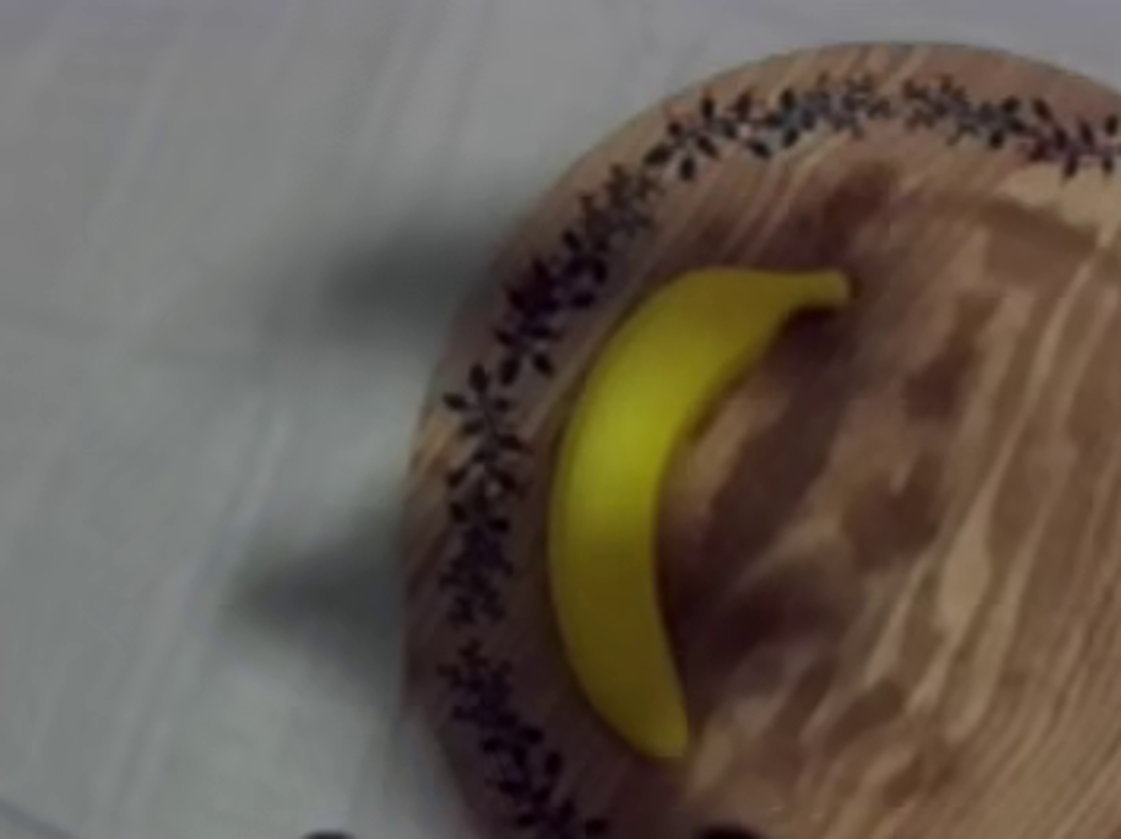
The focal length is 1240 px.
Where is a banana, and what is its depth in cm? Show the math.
Location: (622, 508)
Edges: (588, 696), (740, 267)
Size in pixels = sqrt((740 - 588)**2 + (696 - 267)**2) = 455 px
Physical size ~ 13.0 cm
Depth = focal length * physical size / size in pixels = 1240 * 13.0 / 455 = 35.4 cm
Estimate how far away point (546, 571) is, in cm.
36.5
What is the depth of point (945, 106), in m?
0.34
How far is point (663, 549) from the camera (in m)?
0.37
